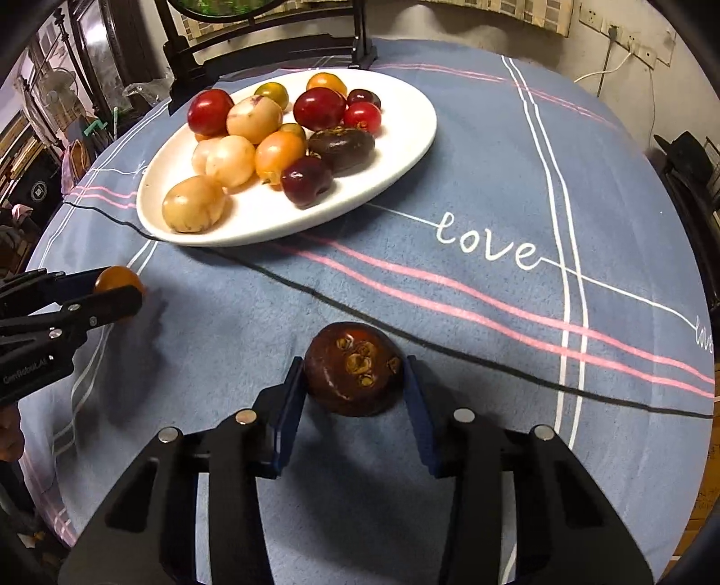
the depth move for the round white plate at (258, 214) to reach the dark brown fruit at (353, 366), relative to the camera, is closer
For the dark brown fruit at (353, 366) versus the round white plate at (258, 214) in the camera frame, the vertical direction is down.
